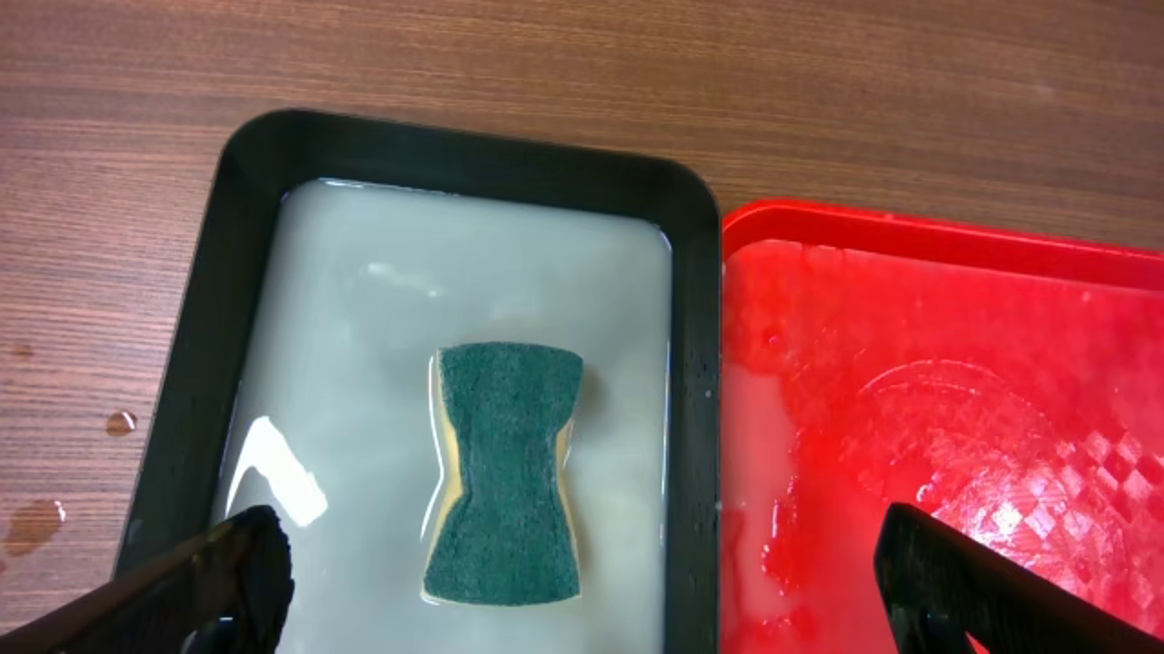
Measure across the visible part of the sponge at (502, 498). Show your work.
True span ~ 8.8 cm
Edge pixels: (500, 603), (505, 344)
Apparent span = sqrt((505 - 500)**2 + (603 - 344)**2) = 259 px
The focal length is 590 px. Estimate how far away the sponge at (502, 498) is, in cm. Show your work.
Distance = focal length * true span / apparent span = 590 * 8.8 / 259 = 20.0 cm
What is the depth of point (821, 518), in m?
0.246
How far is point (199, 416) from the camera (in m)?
0.204
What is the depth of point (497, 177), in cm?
24.8
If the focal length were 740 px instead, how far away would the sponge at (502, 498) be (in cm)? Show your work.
Distance = focal length * true span / apparent span = 740 * 8.8 / 259 = 25.1 cm
